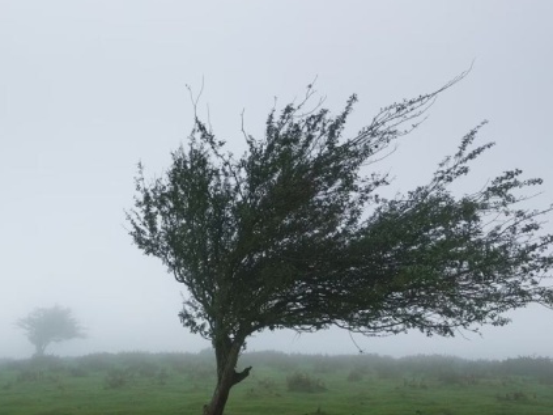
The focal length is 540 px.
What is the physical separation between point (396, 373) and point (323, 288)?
180ft

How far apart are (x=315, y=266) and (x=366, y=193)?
4080 millimetres

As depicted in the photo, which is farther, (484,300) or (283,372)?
(283,372)

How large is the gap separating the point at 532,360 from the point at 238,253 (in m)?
69.5

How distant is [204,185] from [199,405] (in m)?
23.8

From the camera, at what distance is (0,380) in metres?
64.4

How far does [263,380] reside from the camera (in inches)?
2401

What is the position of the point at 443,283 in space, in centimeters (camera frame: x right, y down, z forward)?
(650, 304, 2185)

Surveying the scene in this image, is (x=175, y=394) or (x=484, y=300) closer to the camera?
(x=484, y=300)

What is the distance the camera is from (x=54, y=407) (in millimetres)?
39198

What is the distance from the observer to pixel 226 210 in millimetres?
24045

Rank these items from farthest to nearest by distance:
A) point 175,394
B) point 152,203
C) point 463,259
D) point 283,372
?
point 283,372 → point 175,394 → point 152,203 → point 463,259

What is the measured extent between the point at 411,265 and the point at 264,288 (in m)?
5.88

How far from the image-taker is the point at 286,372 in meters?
74.3

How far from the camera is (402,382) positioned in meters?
61.1

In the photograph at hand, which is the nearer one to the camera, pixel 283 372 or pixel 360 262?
pixel 360 262

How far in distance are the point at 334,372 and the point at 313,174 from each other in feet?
195

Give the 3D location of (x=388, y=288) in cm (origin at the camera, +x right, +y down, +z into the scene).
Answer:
(443, 329, 2193)

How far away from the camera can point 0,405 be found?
41.0 meters

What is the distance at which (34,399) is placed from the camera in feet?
146

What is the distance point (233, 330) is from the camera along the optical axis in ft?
77.3

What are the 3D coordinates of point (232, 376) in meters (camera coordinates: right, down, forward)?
(-2.01, 7.67, 23.71)

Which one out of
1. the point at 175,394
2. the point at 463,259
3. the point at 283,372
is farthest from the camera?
the point at 283,372
